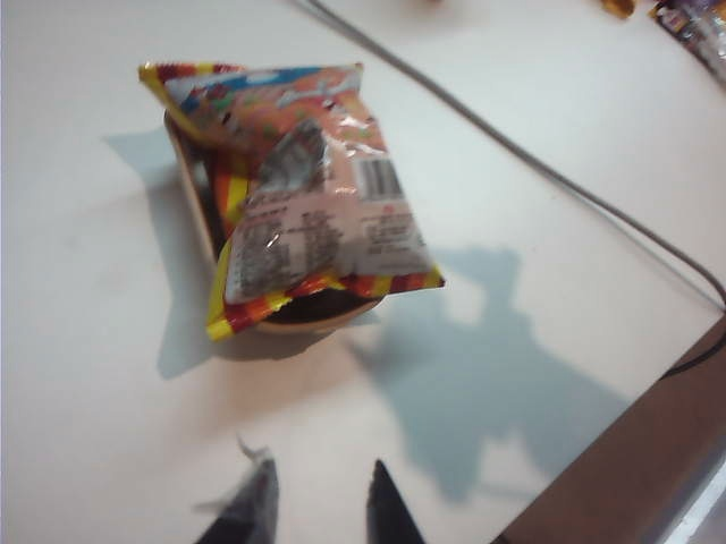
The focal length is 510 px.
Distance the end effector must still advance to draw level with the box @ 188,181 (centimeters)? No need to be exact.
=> 23 cm
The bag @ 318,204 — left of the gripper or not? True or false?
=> True
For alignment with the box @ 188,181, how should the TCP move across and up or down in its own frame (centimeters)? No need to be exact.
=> Left 10 cm, down 2 cm
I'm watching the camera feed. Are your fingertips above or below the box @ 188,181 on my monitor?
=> Below
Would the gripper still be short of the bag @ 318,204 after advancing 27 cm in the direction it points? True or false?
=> False
